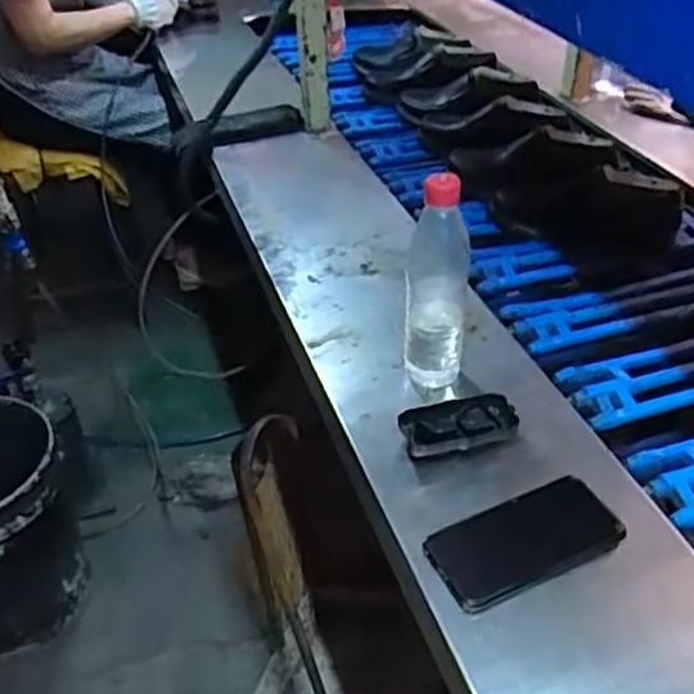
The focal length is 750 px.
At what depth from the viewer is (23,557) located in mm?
1344

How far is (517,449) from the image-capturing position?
723 mm

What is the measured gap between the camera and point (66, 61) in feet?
6.064

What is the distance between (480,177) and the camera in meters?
1.250

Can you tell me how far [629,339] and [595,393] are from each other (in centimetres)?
13.0

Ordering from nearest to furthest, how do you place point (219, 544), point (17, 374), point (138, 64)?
point (17, 374)
point (219, 544)
point (138, 64)

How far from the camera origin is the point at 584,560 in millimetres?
615

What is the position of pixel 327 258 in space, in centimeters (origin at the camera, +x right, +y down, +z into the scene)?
(-2.6, -11.8, 102.6)

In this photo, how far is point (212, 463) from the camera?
164.8 centimetres

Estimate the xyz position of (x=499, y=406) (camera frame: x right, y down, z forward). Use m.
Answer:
(0.153, 0.060, 0.742)

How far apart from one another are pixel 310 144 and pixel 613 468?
888mm

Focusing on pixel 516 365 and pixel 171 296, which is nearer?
pixel 516 365

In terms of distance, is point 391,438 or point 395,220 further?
point 395,220

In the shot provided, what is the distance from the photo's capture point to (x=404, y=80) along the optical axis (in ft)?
5.254

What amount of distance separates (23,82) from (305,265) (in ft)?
3.551

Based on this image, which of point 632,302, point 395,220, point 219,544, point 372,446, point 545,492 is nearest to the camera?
point 545,492

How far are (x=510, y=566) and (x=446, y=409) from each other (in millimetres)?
193

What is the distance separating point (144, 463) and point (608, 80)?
1302 mm

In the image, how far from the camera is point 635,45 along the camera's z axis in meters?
0.550

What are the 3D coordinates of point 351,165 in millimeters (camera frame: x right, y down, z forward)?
(9, -314, 1323)

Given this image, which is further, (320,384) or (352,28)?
(352,28)

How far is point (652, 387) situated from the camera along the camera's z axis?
84.6 cm

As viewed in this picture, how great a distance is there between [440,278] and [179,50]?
1.400 m
